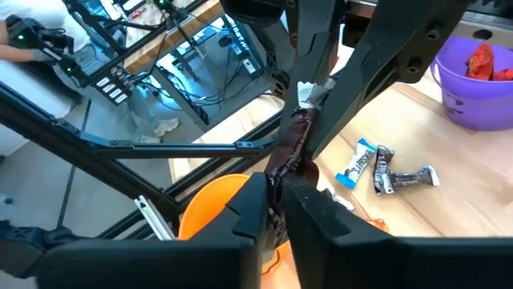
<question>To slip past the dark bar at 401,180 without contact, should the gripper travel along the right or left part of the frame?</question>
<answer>left</answer>
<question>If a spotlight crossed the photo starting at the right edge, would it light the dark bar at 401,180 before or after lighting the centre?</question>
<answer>before</answer>
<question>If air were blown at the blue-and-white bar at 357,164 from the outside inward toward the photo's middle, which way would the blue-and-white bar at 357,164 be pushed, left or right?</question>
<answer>left</answer>
